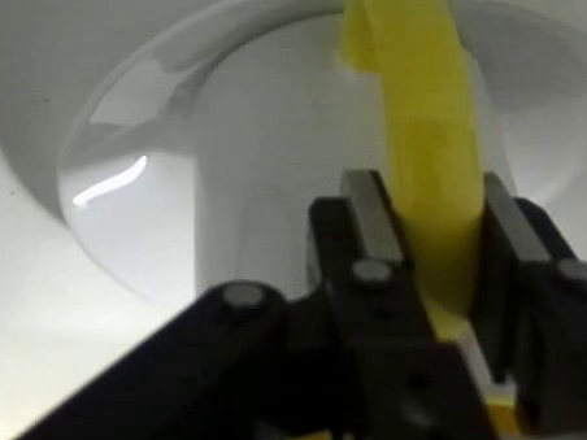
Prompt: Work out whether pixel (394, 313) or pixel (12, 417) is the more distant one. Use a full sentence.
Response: Between pixel (394, 313) and pixel (12, 417), the object deeper in the scene is pixel (12, 417).

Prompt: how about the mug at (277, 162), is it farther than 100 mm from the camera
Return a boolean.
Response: True

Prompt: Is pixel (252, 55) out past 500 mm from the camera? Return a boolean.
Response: False

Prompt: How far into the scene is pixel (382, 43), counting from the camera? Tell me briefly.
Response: Along the camera's viewing axis, pixel (382, 43) is 173 mm out.

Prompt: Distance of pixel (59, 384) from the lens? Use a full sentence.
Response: From the viewpoint of this photo, pixel (59, 384) is 405 mm away.

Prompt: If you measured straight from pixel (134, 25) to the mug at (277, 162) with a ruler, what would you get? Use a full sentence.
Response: Going straight from pixel (134, 25) to the mug at (277, 162) covers 56 mm.

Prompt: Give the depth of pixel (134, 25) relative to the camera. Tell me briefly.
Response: The z-distance from the camera to pixel (134, 25) is 225 mm.

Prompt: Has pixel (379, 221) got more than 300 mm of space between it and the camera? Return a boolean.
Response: False

